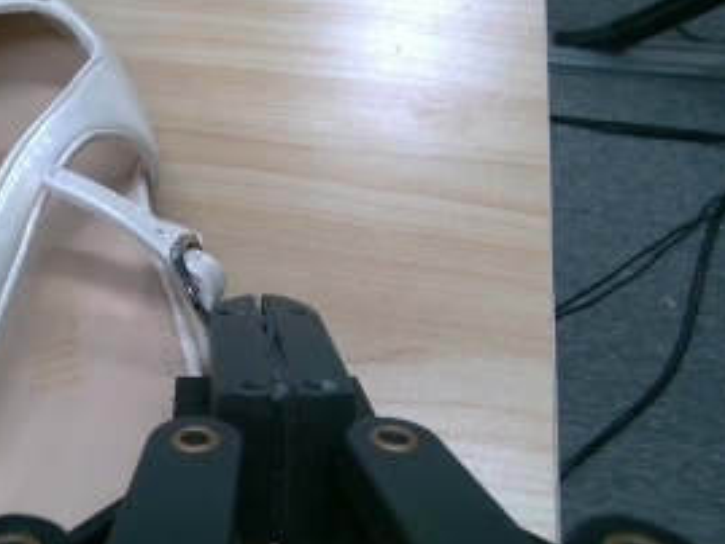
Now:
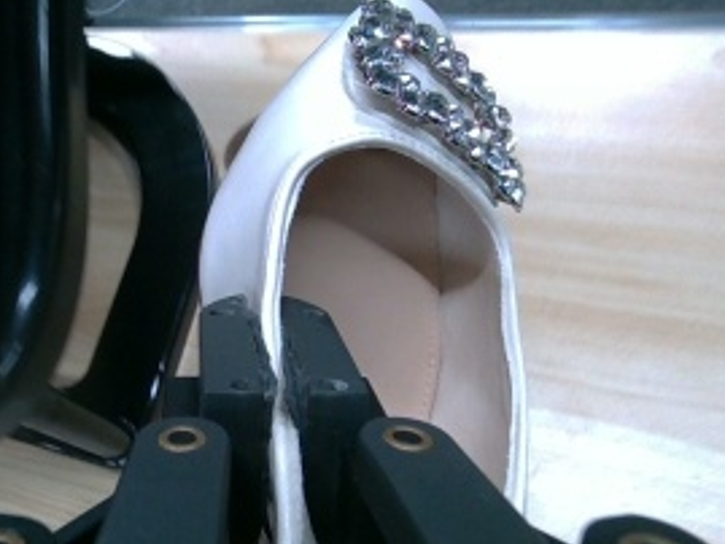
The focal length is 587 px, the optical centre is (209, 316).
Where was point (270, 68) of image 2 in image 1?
out of view
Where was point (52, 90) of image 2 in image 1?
out of view
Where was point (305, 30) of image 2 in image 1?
out of view
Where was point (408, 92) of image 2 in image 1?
out of view
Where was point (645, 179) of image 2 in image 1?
out of view
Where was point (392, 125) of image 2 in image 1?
out of view
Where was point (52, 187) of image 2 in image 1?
out of view
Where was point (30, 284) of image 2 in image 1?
out of view
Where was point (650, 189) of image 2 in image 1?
out of view
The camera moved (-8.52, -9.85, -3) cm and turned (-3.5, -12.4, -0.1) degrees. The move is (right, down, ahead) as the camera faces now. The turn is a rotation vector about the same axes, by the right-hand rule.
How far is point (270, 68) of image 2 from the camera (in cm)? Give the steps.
Same point in image 1: out of view, so can't triangulate
Depth ≈ 32.4 cm
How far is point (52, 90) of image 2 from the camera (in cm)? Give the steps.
Same point in image 1: out of view, so can't triangulate
Depth ≈ 16.1 cm
